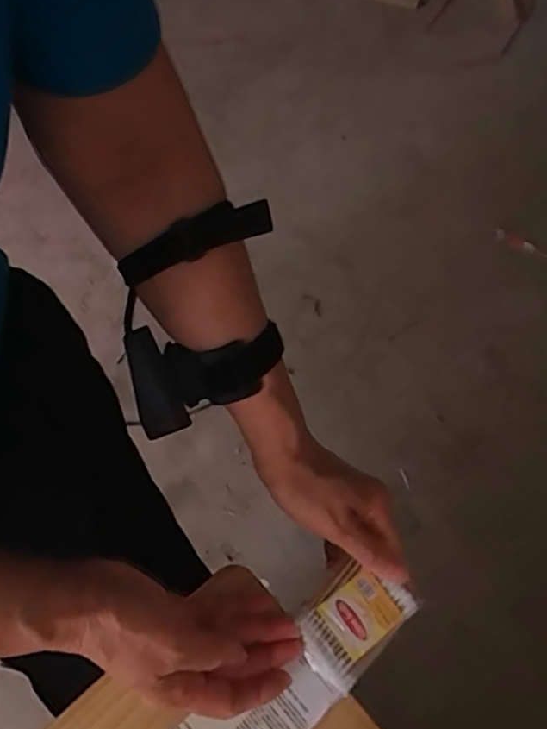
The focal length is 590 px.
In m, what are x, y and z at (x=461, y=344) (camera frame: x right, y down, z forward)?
(0.333, -0.035, 1.053)

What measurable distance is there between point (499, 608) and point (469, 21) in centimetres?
130.6

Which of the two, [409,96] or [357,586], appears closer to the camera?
[357,586]

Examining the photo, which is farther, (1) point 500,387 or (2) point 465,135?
(2) point 465,135

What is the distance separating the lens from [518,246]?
3.655ft

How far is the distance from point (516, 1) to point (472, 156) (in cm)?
52.5

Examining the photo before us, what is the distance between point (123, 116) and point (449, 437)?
2.570 feet

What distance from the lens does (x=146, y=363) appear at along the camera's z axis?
0.382 m

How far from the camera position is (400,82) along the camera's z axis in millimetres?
1364

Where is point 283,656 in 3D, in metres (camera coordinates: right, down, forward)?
(0.007, 0.184, 0.374)

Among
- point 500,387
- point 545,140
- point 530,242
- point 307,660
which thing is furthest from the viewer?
point 545,140

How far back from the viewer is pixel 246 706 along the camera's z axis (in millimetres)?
351

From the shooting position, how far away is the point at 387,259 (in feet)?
3.606

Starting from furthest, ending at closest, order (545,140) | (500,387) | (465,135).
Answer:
1. (545,140)
2. (465,135)
3. (500,387)

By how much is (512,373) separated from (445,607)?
410mm

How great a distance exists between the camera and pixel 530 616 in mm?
853

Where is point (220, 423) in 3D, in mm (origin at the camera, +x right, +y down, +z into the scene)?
(-86, 96, 972)

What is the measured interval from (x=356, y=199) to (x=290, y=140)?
0.199m

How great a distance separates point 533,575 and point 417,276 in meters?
0.533

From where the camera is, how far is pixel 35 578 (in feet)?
0.985

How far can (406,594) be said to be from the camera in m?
0.385

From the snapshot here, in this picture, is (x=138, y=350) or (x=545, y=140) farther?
(x=545, y=140)

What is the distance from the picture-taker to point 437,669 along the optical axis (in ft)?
2.767
